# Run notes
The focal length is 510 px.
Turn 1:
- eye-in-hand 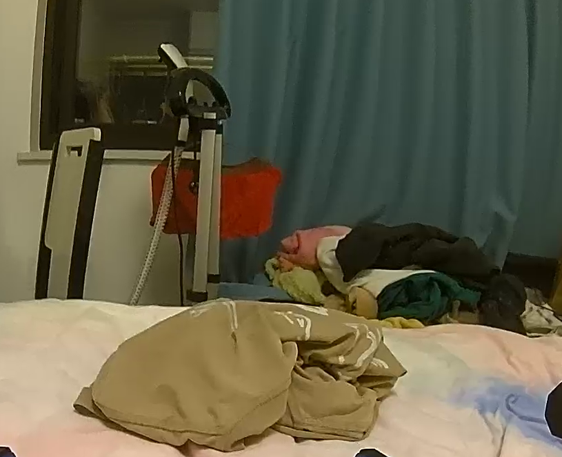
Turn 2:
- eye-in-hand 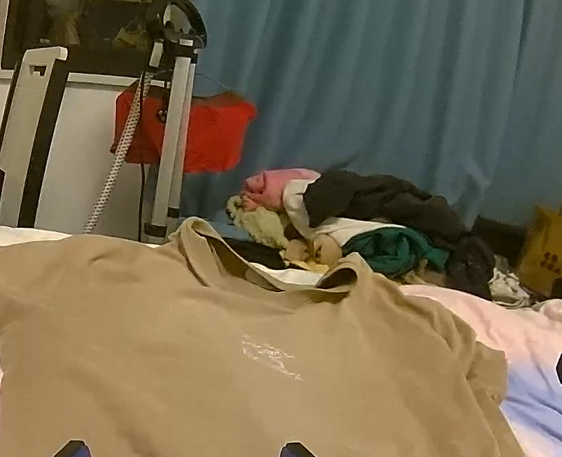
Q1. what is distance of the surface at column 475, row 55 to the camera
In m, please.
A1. 1.67 m

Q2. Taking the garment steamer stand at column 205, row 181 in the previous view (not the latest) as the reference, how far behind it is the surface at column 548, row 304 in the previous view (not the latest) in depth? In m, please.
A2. 0.40 m

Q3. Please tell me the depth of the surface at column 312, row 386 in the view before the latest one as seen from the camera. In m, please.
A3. 0.47 m

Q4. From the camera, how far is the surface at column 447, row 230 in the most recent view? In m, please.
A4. 1.43 m

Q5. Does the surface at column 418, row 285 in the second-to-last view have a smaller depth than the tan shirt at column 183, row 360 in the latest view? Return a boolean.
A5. False

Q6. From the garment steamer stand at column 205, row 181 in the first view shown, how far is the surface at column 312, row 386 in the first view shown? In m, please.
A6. 0.77 m

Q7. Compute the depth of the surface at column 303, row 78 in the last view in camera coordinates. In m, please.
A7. 1.66 m

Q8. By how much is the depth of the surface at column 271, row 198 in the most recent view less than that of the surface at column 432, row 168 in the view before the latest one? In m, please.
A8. 0.25 m

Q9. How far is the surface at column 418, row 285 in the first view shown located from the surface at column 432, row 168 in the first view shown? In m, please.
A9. 0.57 m

